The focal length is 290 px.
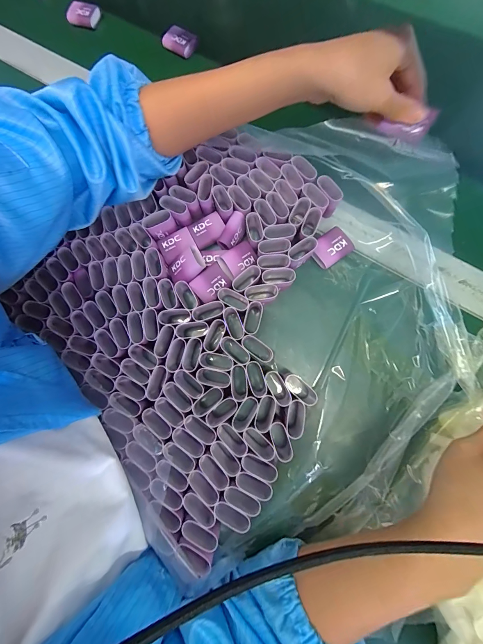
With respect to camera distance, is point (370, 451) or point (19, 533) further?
point (370, 451)

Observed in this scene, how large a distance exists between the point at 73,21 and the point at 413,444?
74.4cm

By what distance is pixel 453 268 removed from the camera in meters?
0.335

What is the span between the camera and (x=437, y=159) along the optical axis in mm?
267

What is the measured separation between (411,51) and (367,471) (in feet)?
1.252

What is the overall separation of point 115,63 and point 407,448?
464mm

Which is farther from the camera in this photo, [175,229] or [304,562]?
[175,229]

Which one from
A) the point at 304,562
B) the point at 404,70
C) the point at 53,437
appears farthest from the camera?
the point at 404,70

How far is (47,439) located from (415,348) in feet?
1.162

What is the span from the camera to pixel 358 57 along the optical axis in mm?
211

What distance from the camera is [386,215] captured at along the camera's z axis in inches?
13.43

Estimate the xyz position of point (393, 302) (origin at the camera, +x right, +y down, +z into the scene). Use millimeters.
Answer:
(163, -26, 319)

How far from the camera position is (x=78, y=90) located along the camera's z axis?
0.687ft

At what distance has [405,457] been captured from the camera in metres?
0.306

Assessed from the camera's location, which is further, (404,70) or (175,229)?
(175,229)

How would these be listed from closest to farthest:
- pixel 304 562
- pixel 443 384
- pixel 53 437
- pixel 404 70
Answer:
pixel 304 562
pixel 53 437
pixel 404 70
pixel 443 384

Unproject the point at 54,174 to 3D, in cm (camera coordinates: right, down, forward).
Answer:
(-15.0, -11.9, 20.8)

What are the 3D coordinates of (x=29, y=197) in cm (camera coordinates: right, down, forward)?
(-15.8, -9.4, 19.5)

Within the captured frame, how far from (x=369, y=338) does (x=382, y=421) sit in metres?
0.084

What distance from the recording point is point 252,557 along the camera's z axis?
0.975 feet

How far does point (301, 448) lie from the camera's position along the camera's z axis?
0.974 feet

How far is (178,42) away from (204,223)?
0.293m

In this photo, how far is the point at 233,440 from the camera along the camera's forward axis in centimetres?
32.1
